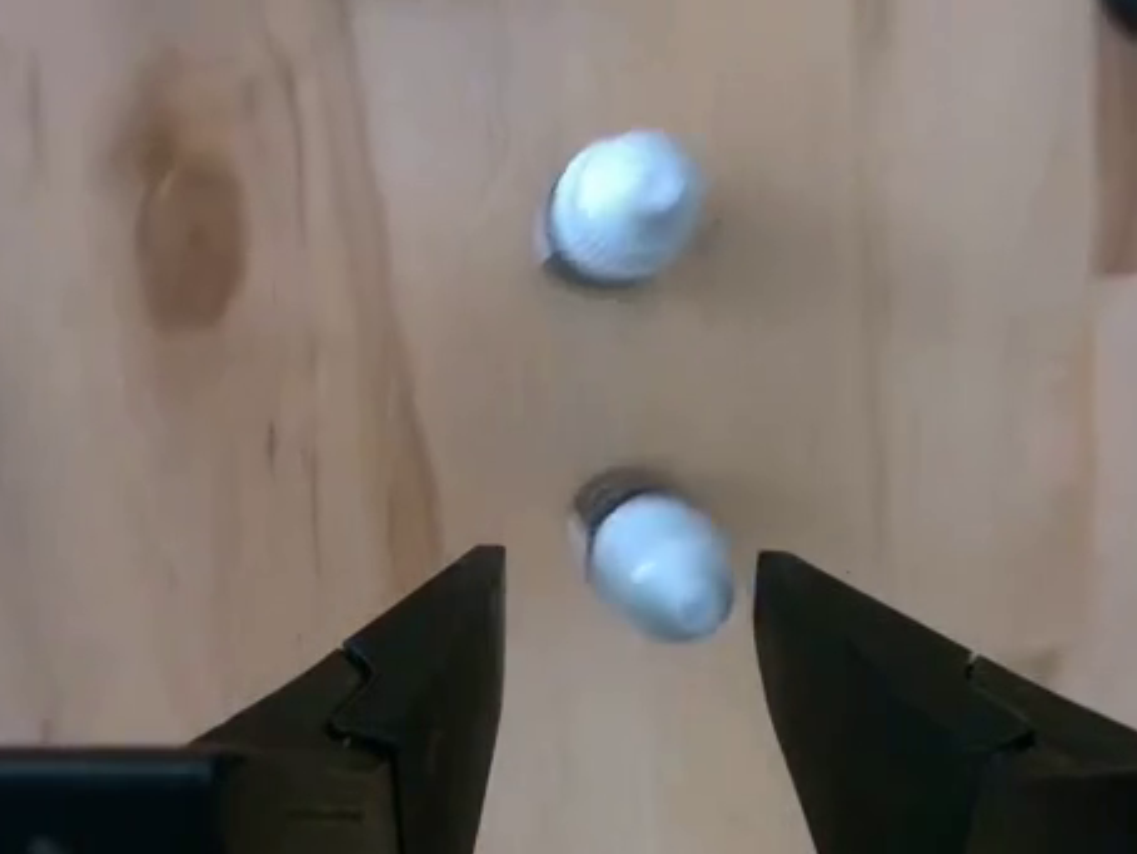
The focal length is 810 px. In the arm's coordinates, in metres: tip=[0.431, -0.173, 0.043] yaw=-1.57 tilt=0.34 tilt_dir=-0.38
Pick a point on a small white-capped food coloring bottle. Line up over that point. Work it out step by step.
Small white-capped food coloring bottle: at (654, 557)
Going straight down, the gripper lands at: (647, 591)
Offset right in the image ≈ 0.000 m
Offset up in the image ≈ 0.005 m
Image right, in the arm's axes = (cos(yaw), sin(yaw)) = (cos(-1.57), sin(-1.57)) = (0.001, -1.000)
Image up, in the arm's axes = (-sin(yaw), cos(yaw)) = (1.000, 0.001)
Move = offset right × image right + offset up × image up = 0.000 × (0.001, -1.000) + 0.005 × (1.000, 0.001) = (0.005, 0.000) m
Target = tip + move = (0.431, -0.173) + (0.005, 0.000) = (0.436, -0.173) m
Distance to move = √(0.005² + 0.000²) = 0.005 m
Already lined up (within 0.02 m)? 0.005 < 0.02, so yes
